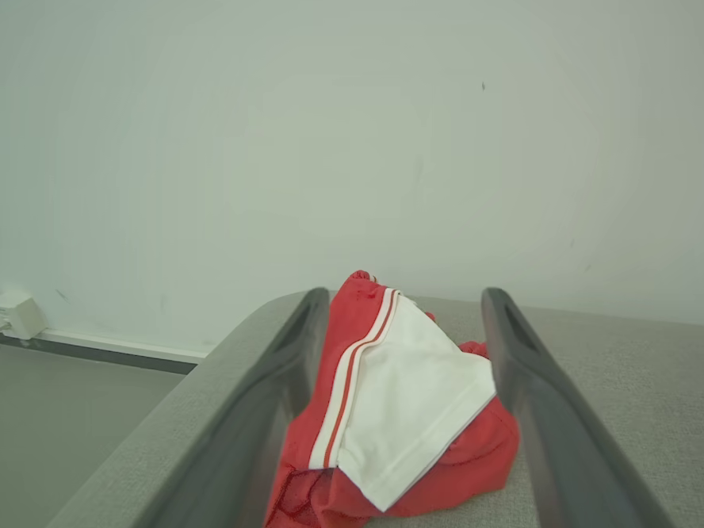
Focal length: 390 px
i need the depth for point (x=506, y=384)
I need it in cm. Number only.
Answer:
7.9
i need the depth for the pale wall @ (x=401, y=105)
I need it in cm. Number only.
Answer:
51.4
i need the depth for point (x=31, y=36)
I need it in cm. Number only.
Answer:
63.6
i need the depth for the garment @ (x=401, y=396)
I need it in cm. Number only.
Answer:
26.2
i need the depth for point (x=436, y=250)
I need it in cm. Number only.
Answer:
58.2
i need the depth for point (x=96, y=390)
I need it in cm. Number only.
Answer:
88.3
